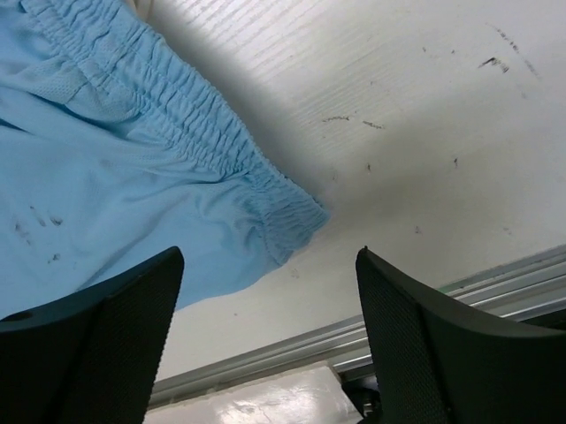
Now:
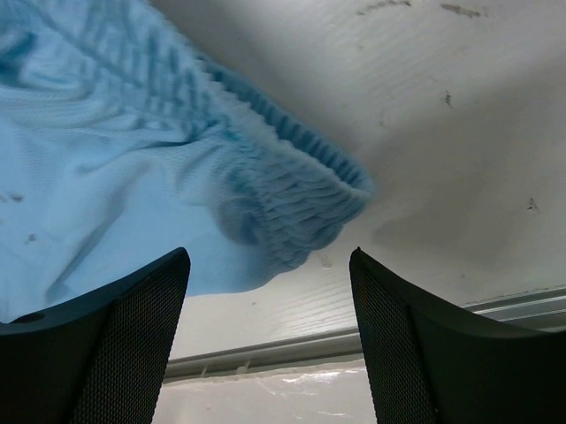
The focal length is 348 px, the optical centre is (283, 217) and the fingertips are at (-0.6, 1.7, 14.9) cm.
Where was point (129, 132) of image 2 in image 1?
[182, 173]
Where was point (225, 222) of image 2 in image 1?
[236, 233]
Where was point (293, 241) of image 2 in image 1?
[281, 244]
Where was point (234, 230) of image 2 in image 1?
[241, 241]
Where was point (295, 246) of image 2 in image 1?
[283, 247]
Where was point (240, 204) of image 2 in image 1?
[249, 221]
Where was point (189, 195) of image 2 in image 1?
[213, 216]
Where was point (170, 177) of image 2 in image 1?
[202, 205]
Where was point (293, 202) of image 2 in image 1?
[286, 216]
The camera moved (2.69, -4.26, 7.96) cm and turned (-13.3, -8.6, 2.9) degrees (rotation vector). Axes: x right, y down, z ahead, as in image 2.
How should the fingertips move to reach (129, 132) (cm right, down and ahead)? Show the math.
Same point in image 1: (182, 173)
Lens distortion: small
With the camera's turn undone = (182, 173) rotated by (13.3, 8.6, -2.9) degrees = (229, 94)
Shift in x = 229 − 129 = 100 px
Pixels from centre = 229 − 283 = -54 px
Depth = (focal length × move right − pixels from centre × move ahead) ÷ shift = (348 × 2.69 − (-54) × 7.96) ÷ 100 = (936.12 − (-429.84)) ÷ 100 = 1365.96 ÷ 100 = 13.7 cm
Right of the camera = (x − centre x) × depth ÷ focal length = (129 − 283) × 13.7 ÷ 348 = -6.1 cm
Down from the camera = (y − centre y) × depth ÷ focal length = (132 − 217) × 13.7 ÷ 348 = -3.3 cm
From the fingertips = (right, down, depth) − fingertips = (-6.1, -3.3, 13.7) − (-0.6, 1.7, 14.9) = (-5.5, -5.0, -1.2) cm
Is that point where the fingertips would close? no
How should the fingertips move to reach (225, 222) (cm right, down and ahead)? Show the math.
Same point in image 1: (236, 233)
Lens distortion: small
With the camera's turn undone = (236, 233) rotated by (13.3, 8.6, -2.9) degrees = (287, 153)
Shift in y = 153 − 222 = -69 px
Pixels from centre = 153 − 217 = -64 px
Depth = (focal length × move down − pixels from centre × move ahead) ÷ shift = (348 × (-4.26) − (-64) × 7.96) ÷ (-69) = (-1482.48 − (-509.44)) ÷ (-69) = -973.04 ÷ (-69) = 14.1 cm
Right of the camera = (x − centre x) × depth ÷ focal length = (225 − 283) × 14.1 ÷ 348 = -2.4 cm
Down from the camera = (y − centre y) × depth ÷ focal length = (222 − 217) × 14.1 ÷ 348 = 0.2 cm
From the fingertips = (right, down, depth) − fingertips = (-2.4, 0.2, 14.1) − (-0.6, 1.7, 14.9) = (-1.8, -1.5, -0.8) cm
Is that point where the fingertips would close? maybe
